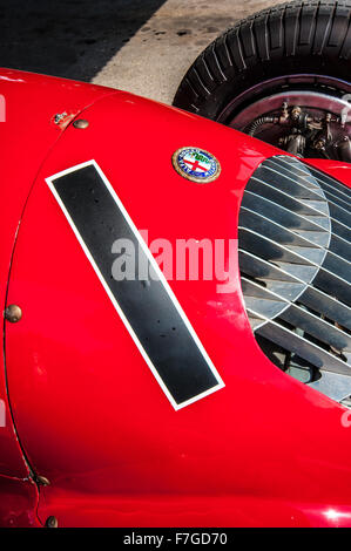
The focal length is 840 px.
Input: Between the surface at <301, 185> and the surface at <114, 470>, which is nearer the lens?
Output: surface at <114, 470>
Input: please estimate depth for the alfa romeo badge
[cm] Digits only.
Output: 105.9
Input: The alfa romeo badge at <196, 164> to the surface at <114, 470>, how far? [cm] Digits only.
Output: 39.0
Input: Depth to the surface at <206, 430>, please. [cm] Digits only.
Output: 95.4
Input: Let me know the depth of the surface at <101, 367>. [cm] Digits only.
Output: 95.1
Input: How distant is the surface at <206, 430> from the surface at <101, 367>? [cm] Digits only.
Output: 13.9
